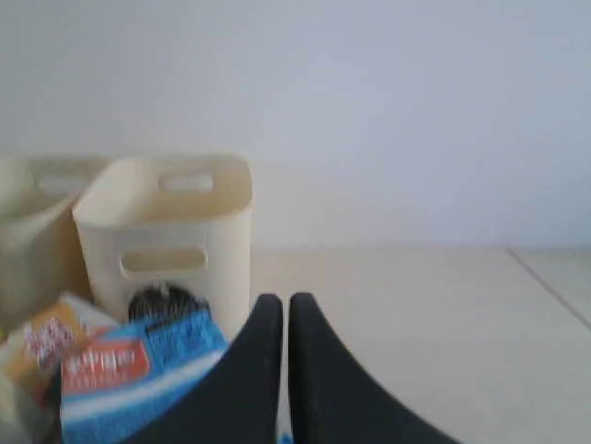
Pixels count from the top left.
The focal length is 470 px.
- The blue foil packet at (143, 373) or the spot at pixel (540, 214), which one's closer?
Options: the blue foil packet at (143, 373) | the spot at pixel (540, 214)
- the blue foil packet at (143, 373)
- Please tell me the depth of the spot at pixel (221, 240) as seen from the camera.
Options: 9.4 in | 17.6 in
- 17.6 in
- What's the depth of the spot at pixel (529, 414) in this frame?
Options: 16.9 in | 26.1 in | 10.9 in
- 16.9 in
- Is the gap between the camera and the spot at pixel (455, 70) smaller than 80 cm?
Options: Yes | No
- Yes
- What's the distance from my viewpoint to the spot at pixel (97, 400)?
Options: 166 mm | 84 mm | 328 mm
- 328 mm
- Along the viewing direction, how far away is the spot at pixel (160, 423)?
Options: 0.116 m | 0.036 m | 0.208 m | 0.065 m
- 0.065 m
